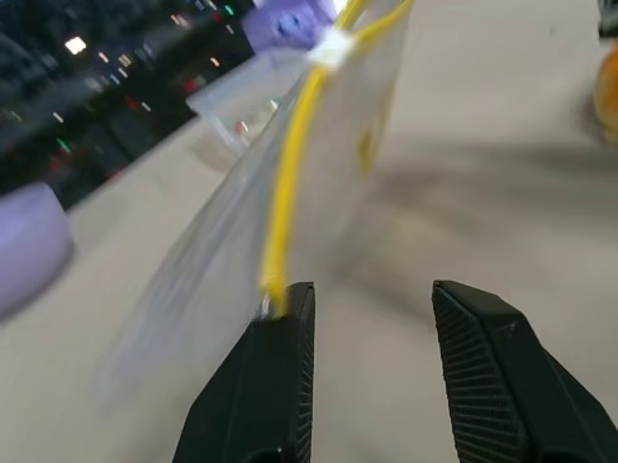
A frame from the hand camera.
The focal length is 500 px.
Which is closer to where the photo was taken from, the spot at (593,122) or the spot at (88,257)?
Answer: the spot at (593,122)
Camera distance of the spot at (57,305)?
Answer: 14.8 inches
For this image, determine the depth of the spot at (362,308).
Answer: 8.5 inches
